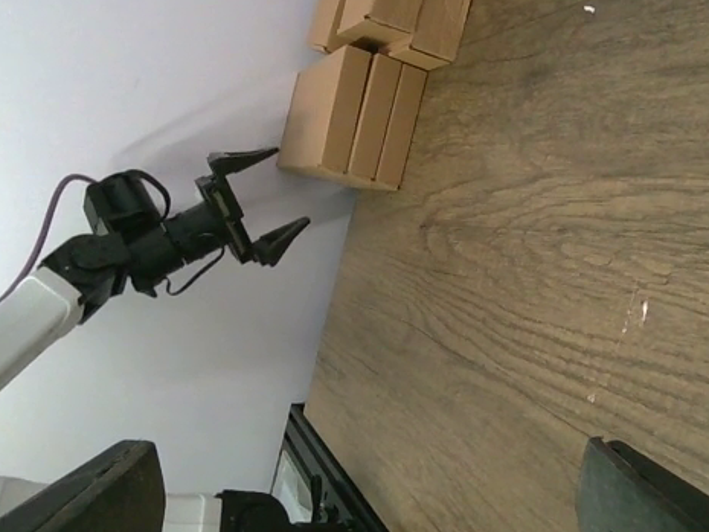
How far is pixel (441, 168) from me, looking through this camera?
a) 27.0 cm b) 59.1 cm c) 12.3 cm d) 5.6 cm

b

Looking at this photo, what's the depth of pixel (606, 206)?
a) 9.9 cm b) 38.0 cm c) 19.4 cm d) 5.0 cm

b

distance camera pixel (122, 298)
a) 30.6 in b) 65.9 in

a

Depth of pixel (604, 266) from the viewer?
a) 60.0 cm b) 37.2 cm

b

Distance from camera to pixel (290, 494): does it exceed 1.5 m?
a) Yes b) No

b

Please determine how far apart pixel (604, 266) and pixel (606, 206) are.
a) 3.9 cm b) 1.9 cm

a

